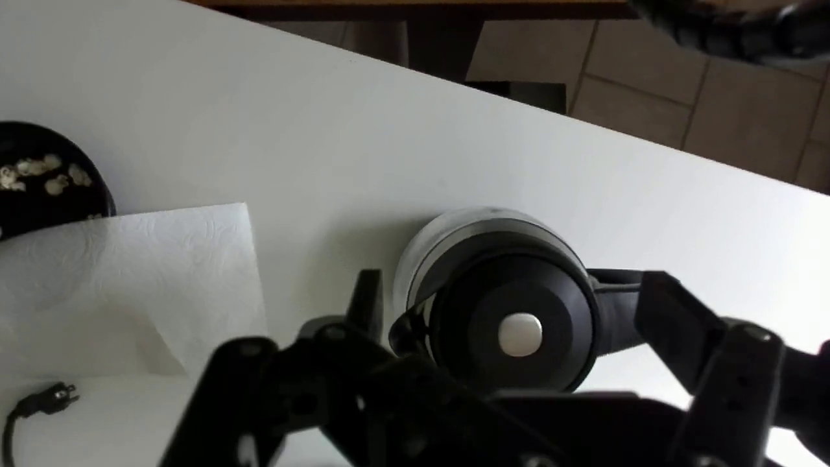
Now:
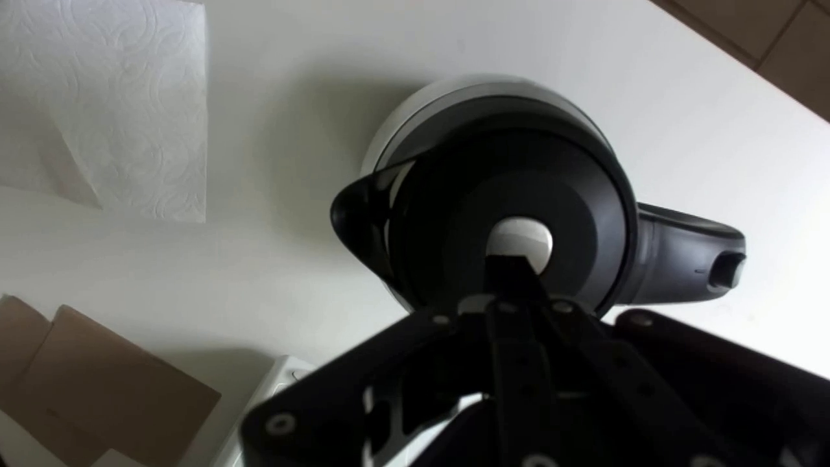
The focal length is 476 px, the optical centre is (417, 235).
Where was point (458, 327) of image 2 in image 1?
on the gripper
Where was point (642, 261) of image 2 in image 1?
[606, 322]
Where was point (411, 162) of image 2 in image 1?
[434, 294]
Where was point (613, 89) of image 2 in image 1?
[566, 186]
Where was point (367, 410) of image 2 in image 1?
on the gripper
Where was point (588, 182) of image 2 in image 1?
[556, 282]
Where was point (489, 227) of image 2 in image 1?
[497, 324]
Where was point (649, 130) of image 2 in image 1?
[603, 208]
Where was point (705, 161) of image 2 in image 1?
[655, 220]
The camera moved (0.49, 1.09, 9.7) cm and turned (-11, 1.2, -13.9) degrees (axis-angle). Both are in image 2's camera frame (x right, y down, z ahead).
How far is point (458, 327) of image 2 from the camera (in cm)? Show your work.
Same point in image 1: it moves with the camera, so can't triangulate
Estimated depth ≈ 12.0 cm
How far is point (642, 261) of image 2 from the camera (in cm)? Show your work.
Same point in image 1: (606, 322)
Lens distortion: small
Corrected for the turn = (606, 322) rotated by (11, -1.2, 13.9) degrees = (575, 270)
Disparity in x = 575 − 642 = -67 px
Pixels from centre = 575 − 417 = 158 px
Depth = (focal length × move right − pixels from centre × move ahead) ÷ disparity = (476 × 0.49 − 158 × 9.7) ÷ (-67) = (233.24 − 1532.6) ÷ (-67) = -1299.36 ÷ (-67) = 19.4 cm
